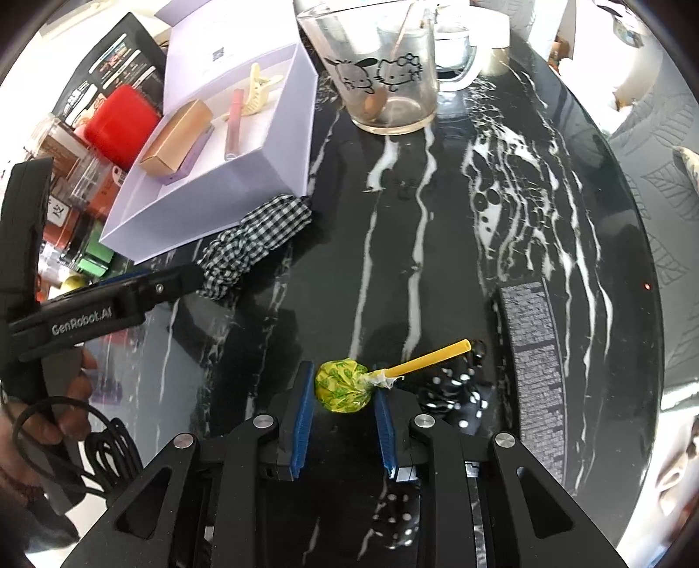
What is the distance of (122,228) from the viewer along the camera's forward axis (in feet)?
0.583

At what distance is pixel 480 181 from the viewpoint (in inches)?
5.75

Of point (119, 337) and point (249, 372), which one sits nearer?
point (249, 372)

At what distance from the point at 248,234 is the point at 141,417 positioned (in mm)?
195

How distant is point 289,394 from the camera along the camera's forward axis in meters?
0.091

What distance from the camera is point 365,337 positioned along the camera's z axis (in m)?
0.140

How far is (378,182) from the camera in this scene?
0.552 ft

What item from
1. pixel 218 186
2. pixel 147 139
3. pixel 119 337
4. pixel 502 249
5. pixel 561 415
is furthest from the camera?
pixel 147 139

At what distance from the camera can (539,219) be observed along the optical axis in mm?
127

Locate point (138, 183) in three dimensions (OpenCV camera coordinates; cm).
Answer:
(-25.1, -14.0, 23.6)

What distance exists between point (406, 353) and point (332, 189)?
0.121 meters

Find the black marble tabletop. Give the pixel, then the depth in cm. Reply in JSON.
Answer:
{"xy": [459, 219], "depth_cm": 14.3}

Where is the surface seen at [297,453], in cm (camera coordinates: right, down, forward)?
(-1.3, 4.4, 6.8)

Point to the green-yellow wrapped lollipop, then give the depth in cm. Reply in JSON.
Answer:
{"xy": [343, 386], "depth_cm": 10.6}

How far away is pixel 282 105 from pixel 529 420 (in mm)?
236

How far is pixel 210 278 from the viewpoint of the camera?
0.520ft

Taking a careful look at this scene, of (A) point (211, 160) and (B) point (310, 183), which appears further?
(A) point (211, 160)

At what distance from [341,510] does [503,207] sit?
0.651 feet

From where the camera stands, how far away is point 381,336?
5.43 inches
